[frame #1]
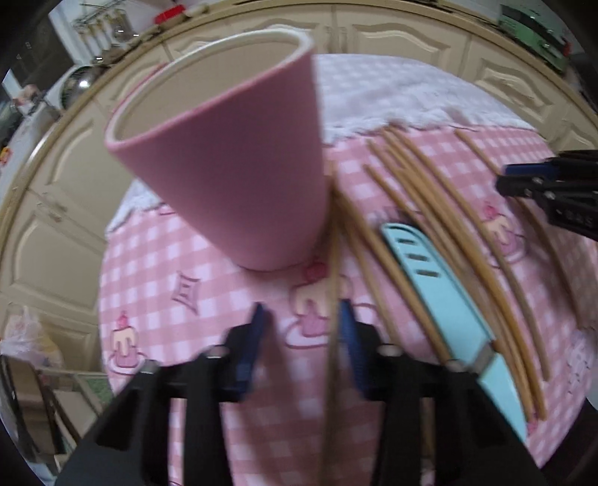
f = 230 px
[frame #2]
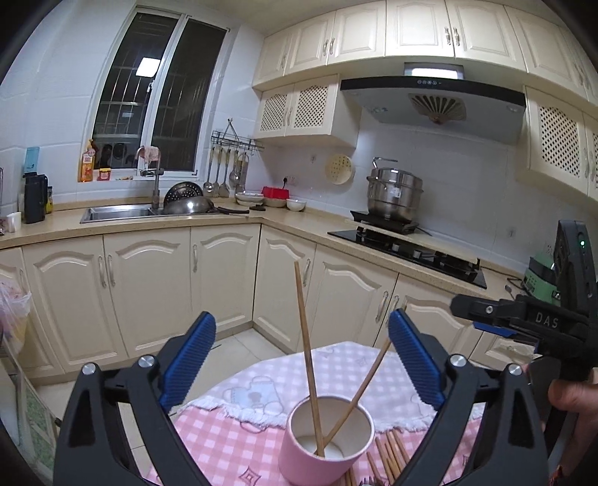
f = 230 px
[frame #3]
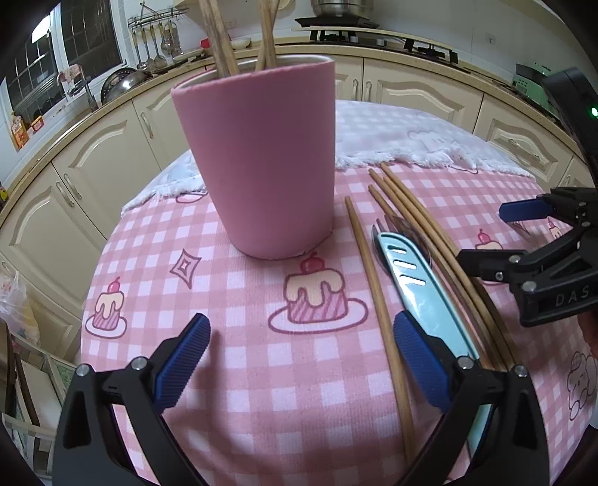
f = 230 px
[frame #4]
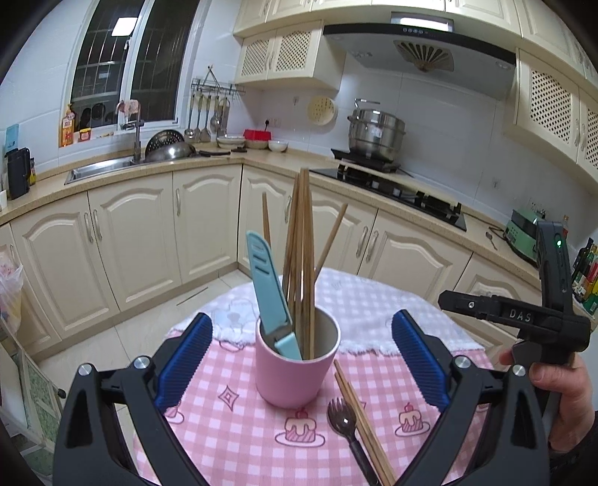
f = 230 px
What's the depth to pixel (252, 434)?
The estimated depth of pixel (252, 434) from the camera is 18.6 cm.
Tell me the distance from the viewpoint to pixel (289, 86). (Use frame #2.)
Measured from the camera, pixel (289, 86) is 137.0 cm away.
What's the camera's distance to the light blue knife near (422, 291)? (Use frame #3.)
The distance between the camera and the light blue knife near (422, 291) comes out to 11.5 cm.
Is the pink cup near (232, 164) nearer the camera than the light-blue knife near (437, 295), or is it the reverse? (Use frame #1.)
Of the two, the pink cup near (232, 164) and the light-blue knife near (437, 295), the one nearest the camera is the pink cup.
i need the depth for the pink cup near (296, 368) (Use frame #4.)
The picture puts the pink cup near (296, 368) at a depth of 17.6 cm.
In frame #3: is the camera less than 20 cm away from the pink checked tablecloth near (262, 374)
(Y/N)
Y
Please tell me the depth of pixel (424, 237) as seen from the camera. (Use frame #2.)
The camera depth at pixel (424, 237) is 102.1 cm.
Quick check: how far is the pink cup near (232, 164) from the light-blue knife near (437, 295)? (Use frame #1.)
Taking depth into account, the pink cup near (232, 164) and the light-blue knife near (437, 295) are 11.6 cm apart.
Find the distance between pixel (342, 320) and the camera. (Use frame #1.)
Pixel (342, 320) is at a depth of 10.6 cm.
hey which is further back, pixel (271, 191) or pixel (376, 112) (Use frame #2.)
Measured from the camera, the farther of pixel (271, 191) and pixel (376, 112) is pixel (271, 191).
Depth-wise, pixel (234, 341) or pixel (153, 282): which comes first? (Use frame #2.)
Between pixel (234, 341) and pixel (153, 282), the one closer to the camera is pixel (153, 282).
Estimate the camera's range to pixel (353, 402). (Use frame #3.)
Pixel (353, 402) is at a depth of 9.3 cm.
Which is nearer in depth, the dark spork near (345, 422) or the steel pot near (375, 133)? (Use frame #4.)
In the comparison between the dark spork near (345, 422) and the steel pot near (375, 133), the closer to the camera is the dark spork.
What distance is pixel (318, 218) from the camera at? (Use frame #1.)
The distance between the lens and pixel (318, 218) is 11.6 cm.
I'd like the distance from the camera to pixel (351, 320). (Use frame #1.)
The distance between the lens and pixel (351, 320) is 9.9 cm.
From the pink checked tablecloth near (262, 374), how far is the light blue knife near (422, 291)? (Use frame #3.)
Going straight from the pink checked tablecloth near (262, 374) to the light blue knife near (422, 291) covers 9.7 cm.
